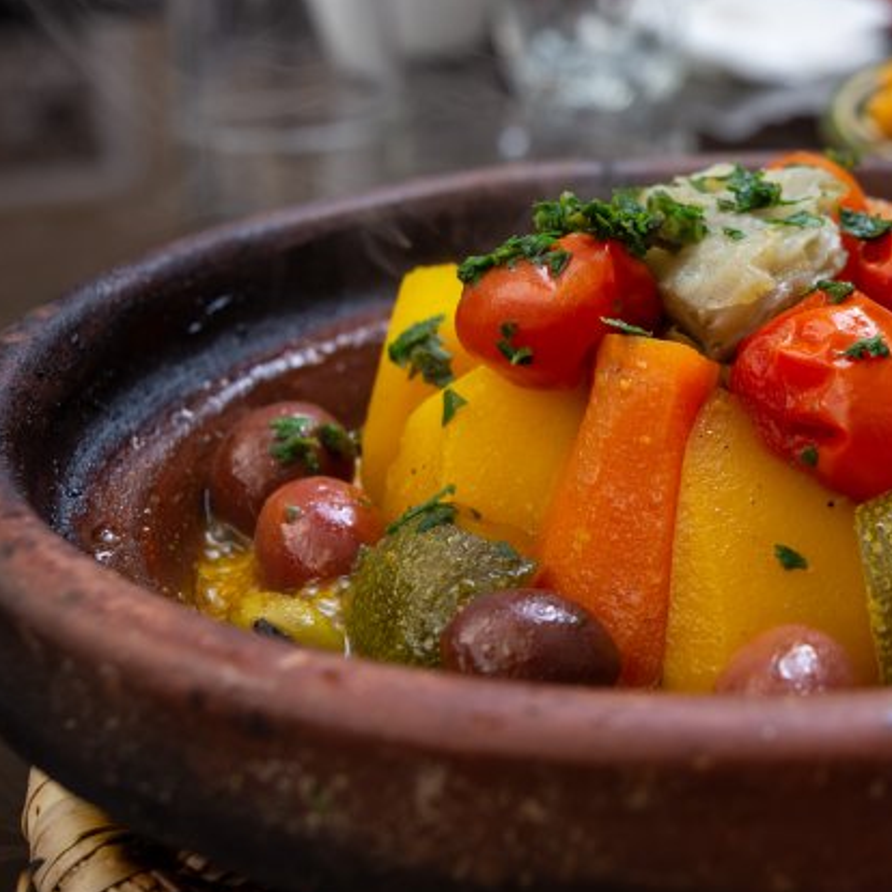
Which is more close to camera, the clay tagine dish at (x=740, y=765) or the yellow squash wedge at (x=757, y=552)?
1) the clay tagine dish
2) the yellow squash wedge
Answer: 1) the clay tagine dish
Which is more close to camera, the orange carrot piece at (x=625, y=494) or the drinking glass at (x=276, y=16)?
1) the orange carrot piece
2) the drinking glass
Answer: 1) the orange carrot piece
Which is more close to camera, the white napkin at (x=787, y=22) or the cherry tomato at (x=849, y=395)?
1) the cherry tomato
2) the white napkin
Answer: 1) the cherry tomato
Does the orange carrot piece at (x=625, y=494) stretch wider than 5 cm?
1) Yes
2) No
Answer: 2) No
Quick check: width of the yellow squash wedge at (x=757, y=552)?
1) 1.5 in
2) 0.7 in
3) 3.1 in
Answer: 1) 1.5 in
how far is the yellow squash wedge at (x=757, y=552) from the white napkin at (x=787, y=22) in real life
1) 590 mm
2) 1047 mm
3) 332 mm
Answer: 1) 590 mm
